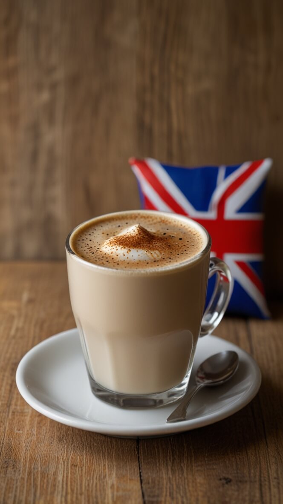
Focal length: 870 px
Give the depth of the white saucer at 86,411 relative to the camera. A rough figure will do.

about 53 centimeters

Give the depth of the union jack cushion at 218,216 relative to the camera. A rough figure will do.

about 69 centimeters

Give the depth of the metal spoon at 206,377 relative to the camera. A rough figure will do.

about 55 centimeters

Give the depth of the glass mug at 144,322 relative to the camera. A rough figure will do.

about 51 centimeters

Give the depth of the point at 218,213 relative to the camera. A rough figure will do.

about 69 centimeters

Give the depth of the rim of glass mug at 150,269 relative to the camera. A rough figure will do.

about 50 centimeters

